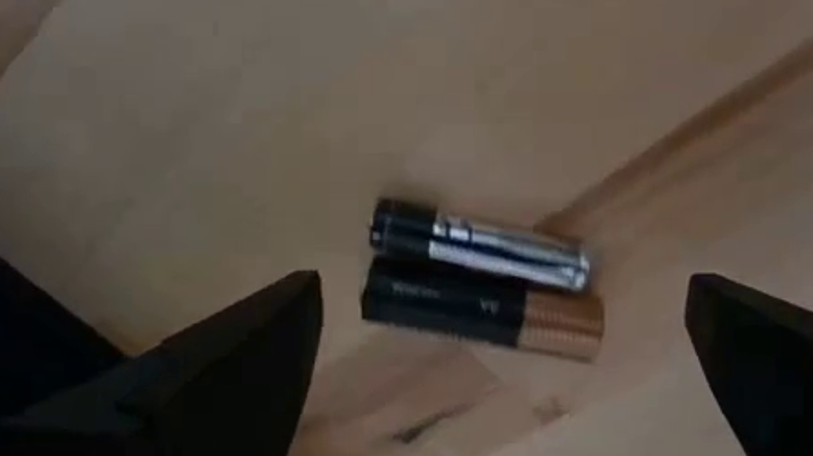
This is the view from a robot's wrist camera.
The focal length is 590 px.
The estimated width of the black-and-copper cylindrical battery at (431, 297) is 1.3 cm.
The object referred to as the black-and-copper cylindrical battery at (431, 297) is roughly 4.8 cm long.
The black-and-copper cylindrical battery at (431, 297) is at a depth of 11.6 cm.
